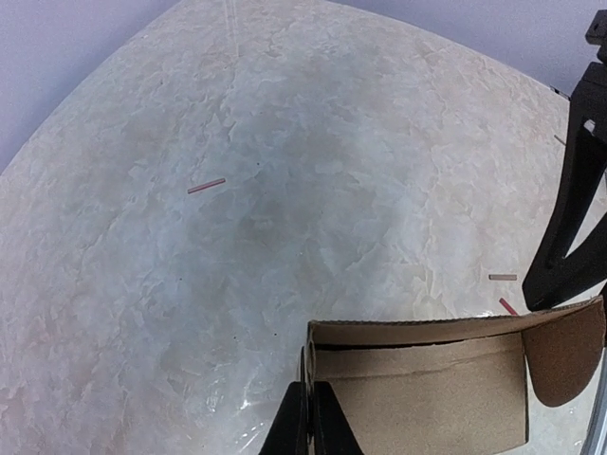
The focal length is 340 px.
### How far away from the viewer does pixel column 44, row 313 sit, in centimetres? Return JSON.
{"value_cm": 23.2}

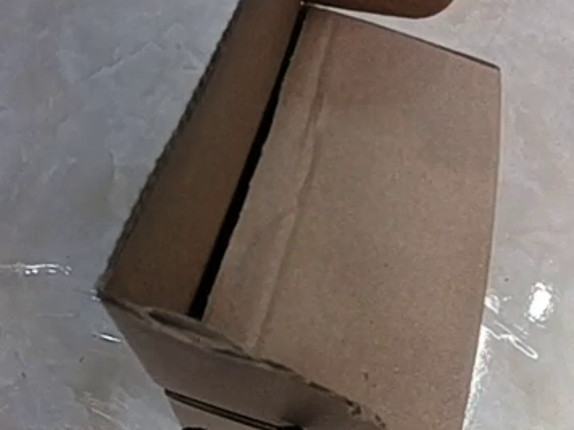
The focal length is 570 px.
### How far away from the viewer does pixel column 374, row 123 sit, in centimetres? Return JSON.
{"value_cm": 12.8}

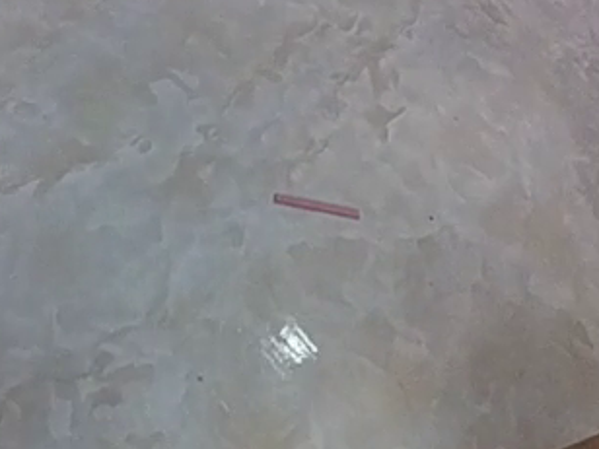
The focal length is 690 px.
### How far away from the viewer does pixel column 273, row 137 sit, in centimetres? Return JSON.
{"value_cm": 28.5}

